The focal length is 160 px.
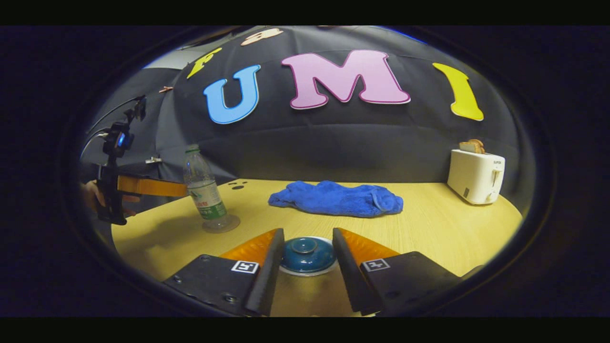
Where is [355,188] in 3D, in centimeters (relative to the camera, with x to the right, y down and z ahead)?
(14.1, 4.2, 42.1)

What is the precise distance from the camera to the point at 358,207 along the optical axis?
0.312 metres

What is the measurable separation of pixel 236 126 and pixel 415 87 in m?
0.689

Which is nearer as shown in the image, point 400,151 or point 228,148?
point 400,151

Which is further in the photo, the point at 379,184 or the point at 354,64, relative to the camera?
the point at 379,184

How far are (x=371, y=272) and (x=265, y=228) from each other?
0.903ft

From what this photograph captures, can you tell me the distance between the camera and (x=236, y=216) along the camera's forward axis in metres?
0.358

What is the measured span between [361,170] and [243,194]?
44.1 cm

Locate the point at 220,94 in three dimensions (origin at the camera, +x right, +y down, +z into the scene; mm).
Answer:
(-389, -417, 516)

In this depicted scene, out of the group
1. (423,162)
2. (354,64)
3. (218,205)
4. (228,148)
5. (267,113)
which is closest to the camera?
(218,205)

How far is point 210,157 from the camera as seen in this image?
28.17 inches

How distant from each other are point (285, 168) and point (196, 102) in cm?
67.6

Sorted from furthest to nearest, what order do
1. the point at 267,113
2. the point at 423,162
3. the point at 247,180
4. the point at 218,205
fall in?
the point at 247,180 → the point at 267,113 → the point at 423,162 → the point at 218,205

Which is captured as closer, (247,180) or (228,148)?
(228,148)

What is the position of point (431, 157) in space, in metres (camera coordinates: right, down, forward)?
(0.420, -0.067, 0.379)

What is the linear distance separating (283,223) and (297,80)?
49.4cm

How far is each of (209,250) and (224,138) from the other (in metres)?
0.577

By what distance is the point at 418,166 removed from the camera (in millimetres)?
417

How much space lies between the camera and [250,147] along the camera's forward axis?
1.984 feet

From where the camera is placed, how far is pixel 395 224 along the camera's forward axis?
0.831 feet

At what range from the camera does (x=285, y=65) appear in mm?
403

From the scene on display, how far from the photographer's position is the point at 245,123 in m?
0.547

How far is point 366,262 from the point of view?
0.248 feet
